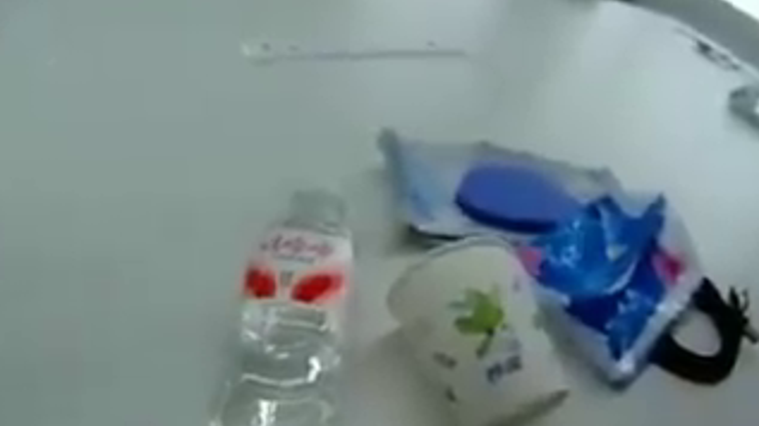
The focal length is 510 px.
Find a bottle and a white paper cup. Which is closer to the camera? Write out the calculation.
Bottle: at (271, 420), depth ≈ 18.9 cm
White paper cup: at (463, 307), depth ≈ 22.7 cm
Comparison: 18.9 < 22.7
Answer: bottle
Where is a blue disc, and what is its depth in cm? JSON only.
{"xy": [506, 195], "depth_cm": 38.0}
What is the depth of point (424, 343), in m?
0.24
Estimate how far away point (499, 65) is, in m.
0.64
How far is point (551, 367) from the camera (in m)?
0.22
